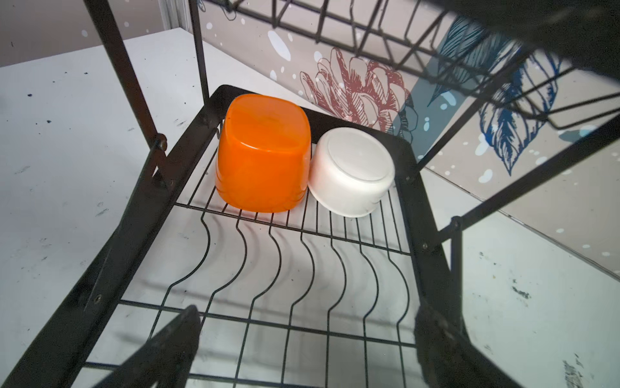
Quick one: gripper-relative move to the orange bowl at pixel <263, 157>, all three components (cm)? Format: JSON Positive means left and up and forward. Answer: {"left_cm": 3.9, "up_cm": 2.2, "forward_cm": 13.1}
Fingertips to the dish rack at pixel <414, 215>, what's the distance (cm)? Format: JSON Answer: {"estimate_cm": 22.7}
